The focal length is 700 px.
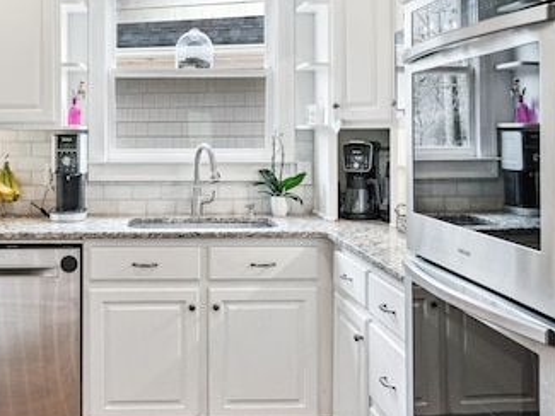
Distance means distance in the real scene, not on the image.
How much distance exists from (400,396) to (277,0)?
2.08 metres

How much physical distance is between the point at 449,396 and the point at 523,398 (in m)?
0.34

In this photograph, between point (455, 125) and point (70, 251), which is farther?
point (70, 251)

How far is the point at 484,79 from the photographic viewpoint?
60.0 inches

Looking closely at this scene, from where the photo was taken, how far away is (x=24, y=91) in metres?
3.00

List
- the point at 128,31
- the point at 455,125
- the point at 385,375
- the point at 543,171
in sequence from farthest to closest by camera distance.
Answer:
the point at 128,31 > the point at 385,375 > the point at 455,125 > the point at 543,171

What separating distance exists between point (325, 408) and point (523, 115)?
6.37ft

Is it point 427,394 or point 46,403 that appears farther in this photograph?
point 46,403

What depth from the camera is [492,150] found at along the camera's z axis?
150 cm

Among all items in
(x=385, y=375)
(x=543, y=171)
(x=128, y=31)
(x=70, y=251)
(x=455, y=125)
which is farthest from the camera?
(x=128, y=31)

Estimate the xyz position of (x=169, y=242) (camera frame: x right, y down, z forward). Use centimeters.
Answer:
(-45, 15, 288)

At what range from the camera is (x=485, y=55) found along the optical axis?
1512 mm

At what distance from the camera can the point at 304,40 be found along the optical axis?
11.5 ft

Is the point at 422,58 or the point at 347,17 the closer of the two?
the point at 422,58

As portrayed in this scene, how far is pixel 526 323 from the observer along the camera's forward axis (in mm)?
1375

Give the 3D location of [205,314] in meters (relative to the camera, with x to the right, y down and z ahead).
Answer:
(-0.30, 0.44, 2.92)

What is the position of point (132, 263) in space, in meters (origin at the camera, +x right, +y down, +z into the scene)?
(-0.60, 0.23, 2.86)

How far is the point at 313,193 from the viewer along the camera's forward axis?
3.57 meters

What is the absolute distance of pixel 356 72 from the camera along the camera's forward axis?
3.12m

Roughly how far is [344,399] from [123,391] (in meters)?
0.89

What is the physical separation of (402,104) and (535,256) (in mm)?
1695

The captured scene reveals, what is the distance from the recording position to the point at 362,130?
351 centimetres

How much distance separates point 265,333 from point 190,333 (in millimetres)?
313
